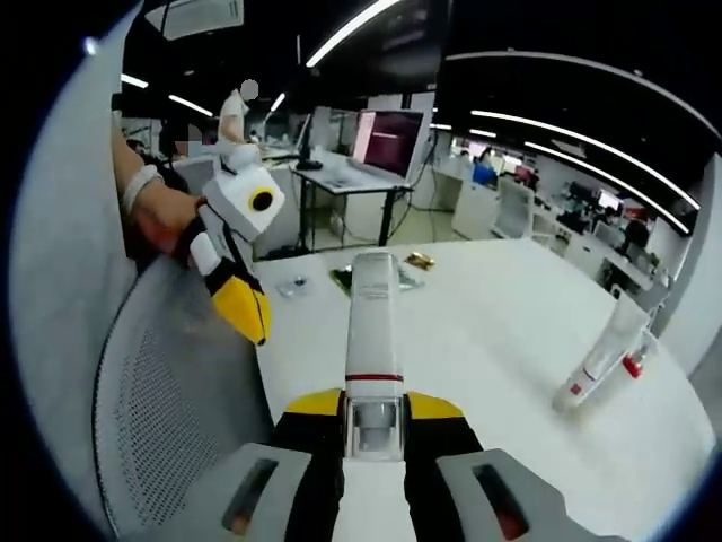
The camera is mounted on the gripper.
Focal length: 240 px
What's the distance to the surface at [502, 221] from the camera position (centimeters)? Answer: Approx. 181.6 cm.
Compute the depth of the surface at [280, 245] in camera coordinates. In centimeters, please. Answer: Approx. 173.0 cm.
Need the closer of the surface at [534, 154] and the surface at [505, 404] to the camera. Answer: The surface at [505, 404].
At what distance from the camera does the surface at [263, 388] appear (centimeters)? Answer: Approx. 24.3 cm.
So how far away from us is the surface at [549, 281] in this picture (centimeters)? Answer: Approx. 60.3 cm.
Does the gap between the lens and the surface at [217, 365] exceed 10 cm? Answer: Yes.
